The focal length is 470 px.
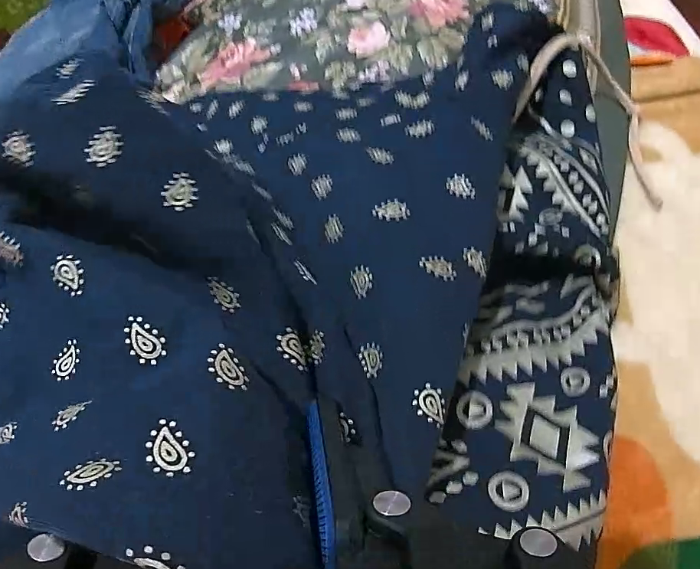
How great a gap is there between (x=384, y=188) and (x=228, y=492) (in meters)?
0.13

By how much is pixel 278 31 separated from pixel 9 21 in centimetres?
155.0

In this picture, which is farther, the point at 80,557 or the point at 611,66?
the point at 611,66

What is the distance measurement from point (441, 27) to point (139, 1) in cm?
29.6

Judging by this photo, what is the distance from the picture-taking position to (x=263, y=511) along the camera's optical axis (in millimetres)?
74

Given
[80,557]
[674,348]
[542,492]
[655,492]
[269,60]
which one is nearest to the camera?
[80,557]

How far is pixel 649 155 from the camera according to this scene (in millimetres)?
234

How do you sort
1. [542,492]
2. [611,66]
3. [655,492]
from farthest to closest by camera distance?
[611,66]
[655,492]
[542,492]

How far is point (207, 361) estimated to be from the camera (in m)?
0.09

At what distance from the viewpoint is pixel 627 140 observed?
0.800 ft

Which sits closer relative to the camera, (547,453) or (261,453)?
(261,453)

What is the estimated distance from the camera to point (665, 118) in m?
0.24

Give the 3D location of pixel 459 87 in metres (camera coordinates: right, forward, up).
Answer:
(0.056, 0.211, 0.095)

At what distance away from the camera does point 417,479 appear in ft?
0.36

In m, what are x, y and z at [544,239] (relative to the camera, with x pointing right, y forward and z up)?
(0.081, 0.184, 0.019)

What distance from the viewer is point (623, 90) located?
26.1cm

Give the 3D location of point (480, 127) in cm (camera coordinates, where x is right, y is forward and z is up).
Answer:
(6.0, 19.9, 7.0)

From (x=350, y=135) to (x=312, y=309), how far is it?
0.11 meters

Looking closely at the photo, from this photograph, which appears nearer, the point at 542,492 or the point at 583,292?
the point at 542,492

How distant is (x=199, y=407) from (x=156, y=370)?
0.039ft

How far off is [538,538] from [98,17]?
48.6 centimetres

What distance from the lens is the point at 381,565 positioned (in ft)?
0.22

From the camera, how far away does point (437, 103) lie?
0.21 meters
